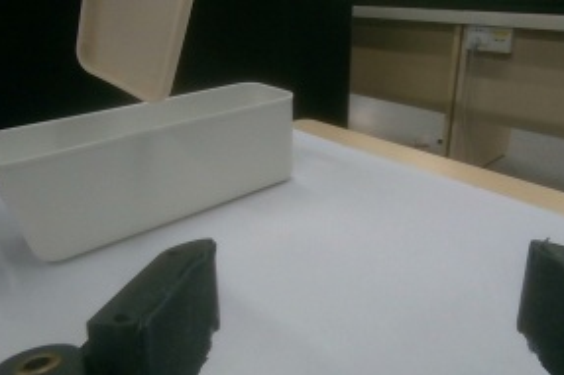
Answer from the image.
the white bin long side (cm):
25.2
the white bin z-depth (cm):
34.4
